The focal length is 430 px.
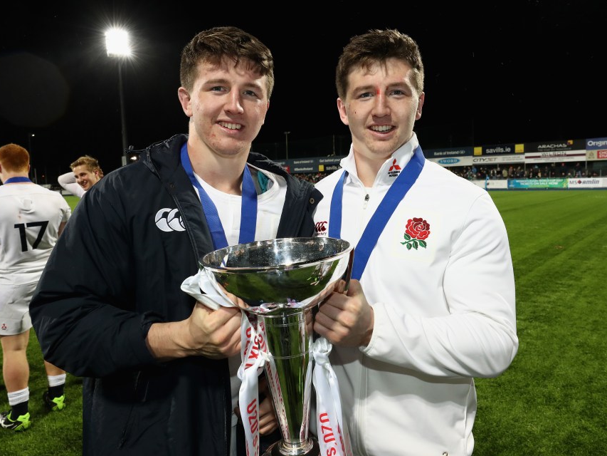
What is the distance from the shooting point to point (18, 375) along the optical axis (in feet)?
11.9

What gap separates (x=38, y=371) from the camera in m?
4.75

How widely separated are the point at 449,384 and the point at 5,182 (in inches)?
165

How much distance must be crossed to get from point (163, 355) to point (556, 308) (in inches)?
255

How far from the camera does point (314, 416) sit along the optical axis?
1735mm

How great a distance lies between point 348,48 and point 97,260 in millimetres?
1465

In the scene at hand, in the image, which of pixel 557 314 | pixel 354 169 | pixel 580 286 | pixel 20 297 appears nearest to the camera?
pixel 354 169

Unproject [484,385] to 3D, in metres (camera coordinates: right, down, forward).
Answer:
(1.74, 1.51, 4.19)

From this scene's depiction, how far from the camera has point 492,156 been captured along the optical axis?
4491 cm

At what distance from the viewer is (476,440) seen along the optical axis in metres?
3.31

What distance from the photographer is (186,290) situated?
4.02 ft

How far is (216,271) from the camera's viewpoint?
3.67 feet

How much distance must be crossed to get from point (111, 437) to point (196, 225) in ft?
2.56

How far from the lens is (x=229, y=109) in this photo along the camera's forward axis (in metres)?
1.73

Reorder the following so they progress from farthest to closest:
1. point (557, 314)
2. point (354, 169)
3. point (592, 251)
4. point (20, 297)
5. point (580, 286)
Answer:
point (592, 251)
point (580, 286)
point (557, 314)
point (20, 297)
point (354, 169)

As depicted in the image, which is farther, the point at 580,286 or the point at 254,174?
the point at 580,286

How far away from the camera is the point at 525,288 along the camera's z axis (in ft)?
24.1

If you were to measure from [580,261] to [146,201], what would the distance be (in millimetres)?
9900

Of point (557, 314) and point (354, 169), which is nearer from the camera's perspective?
point (354, 169)

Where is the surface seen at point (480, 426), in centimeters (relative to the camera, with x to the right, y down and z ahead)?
(143, 160, 352)

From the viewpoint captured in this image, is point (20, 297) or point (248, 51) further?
point (20, 297)

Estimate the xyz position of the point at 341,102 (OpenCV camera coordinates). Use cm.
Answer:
(20, -64, 223)

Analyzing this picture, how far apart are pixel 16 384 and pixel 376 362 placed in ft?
11.2
